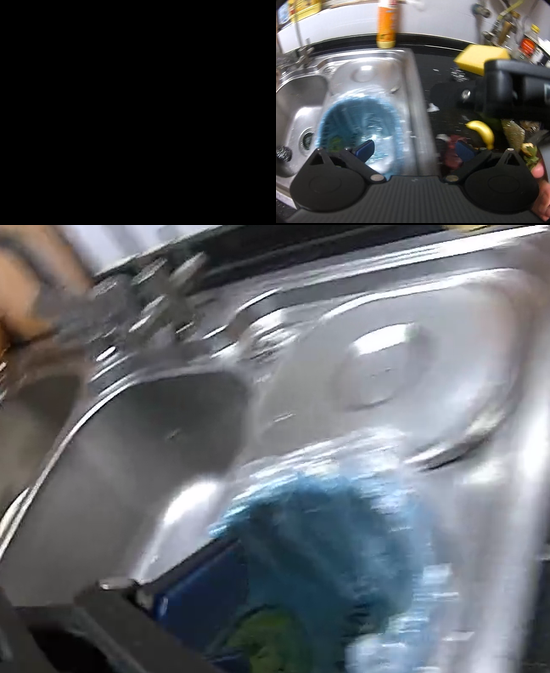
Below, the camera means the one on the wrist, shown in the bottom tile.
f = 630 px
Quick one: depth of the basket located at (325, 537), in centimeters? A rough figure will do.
40 cm.
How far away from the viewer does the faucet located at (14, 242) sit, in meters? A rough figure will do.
0.60 m.
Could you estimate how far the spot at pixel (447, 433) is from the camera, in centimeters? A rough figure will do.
34 cm.
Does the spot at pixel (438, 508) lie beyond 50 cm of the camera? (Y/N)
N.
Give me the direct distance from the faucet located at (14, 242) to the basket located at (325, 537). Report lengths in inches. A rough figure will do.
18 in.
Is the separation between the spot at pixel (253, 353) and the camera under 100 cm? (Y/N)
Y.
